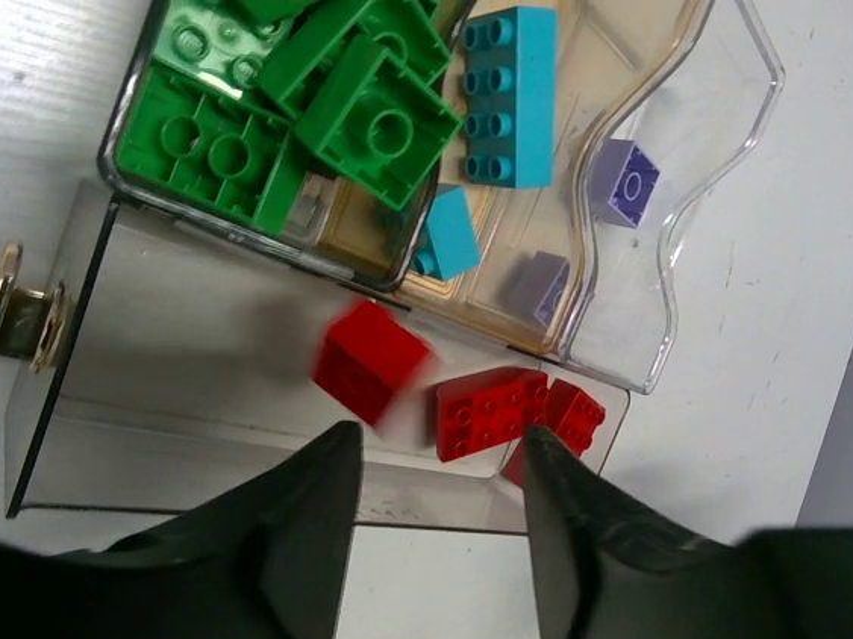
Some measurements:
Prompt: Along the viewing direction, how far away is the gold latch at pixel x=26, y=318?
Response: 0.146 metres

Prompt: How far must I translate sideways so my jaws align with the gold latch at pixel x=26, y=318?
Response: Left: 0.102 metres

